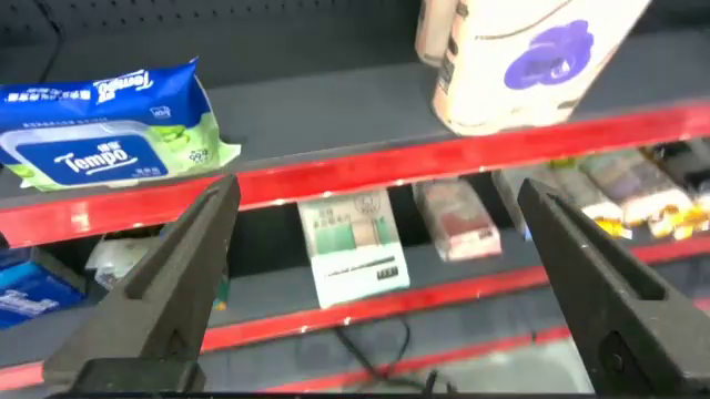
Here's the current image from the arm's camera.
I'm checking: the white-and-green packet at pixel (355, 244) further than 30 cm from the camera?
Yep.
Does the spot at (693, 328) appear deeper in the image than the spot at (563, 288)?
Nope.
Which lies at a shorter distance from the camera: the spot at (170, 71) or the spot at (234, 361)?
The spot at (170, 71).
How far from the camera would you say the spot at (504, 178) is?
About 82.4 cm.
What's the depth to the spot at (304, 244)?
About 75.2 cm.
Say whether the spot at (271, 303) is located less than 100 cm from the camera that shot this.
Yep.
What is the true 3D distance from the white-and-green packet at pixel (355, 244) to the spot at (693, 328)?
About 61.3 cm.
